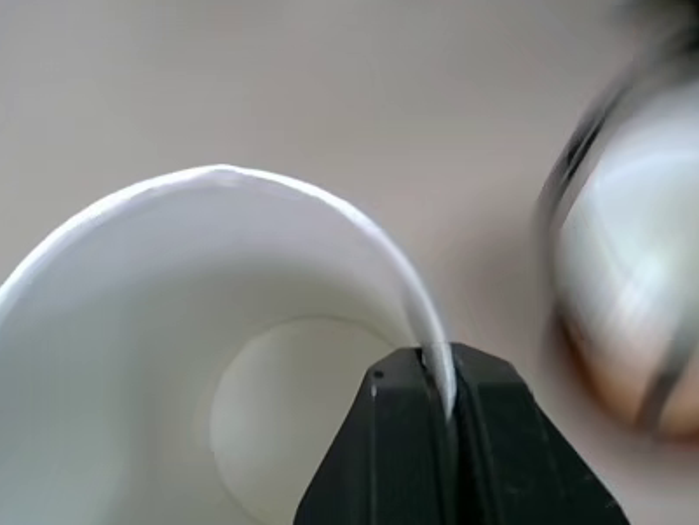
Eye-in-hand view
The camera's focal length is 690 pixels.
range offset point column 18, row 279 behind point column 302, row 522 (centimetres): 2.9
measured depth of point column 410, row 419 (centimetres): 7.1
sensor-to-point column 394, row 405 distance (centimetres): 7.3
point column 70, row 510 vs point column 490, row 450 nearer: point column 490, row 450
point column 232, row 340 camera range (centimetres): 14.5
